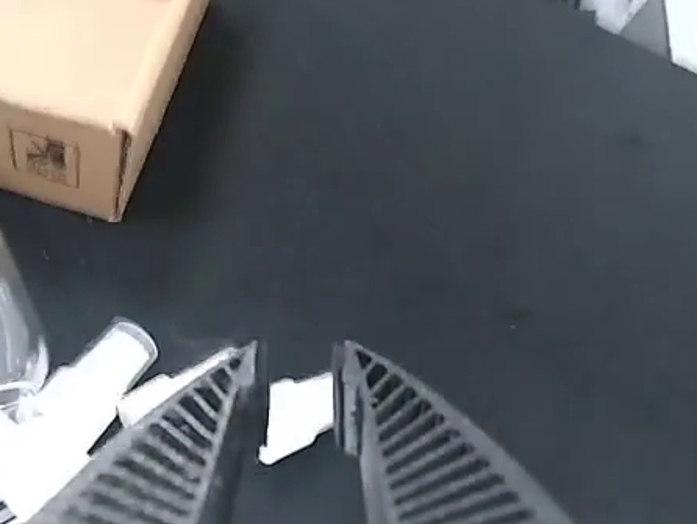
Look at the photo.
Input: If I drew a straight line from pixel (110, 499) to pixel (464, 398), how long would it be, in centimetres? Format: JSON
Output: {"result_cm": 19.2}
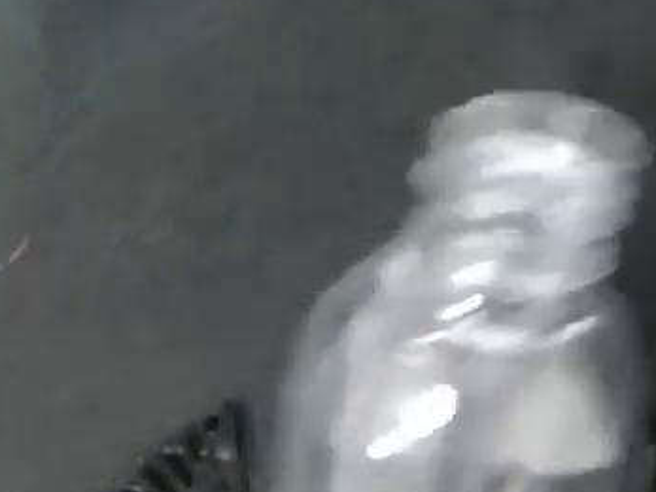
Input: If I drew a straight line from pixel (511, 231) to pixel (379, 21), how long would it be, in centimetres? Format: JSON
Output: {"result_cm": 2.9}
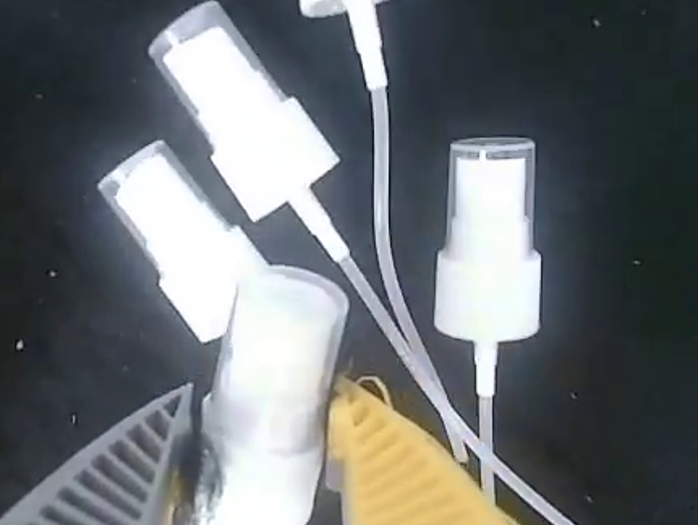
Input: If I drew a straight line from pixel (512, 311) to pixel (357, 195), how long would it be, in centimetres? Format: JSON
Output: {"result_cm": 4.6}
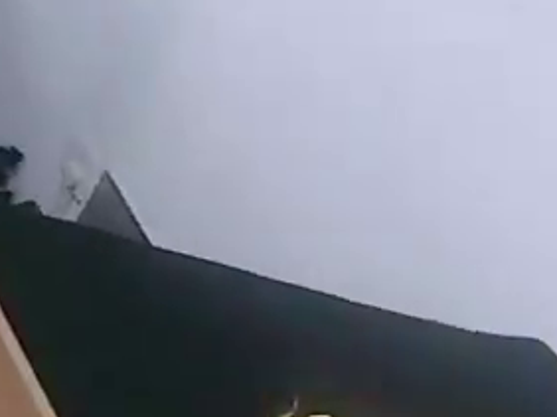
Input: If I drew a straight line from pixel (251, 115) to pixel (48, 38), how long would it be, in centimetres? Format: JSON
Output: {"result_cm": 53.1}
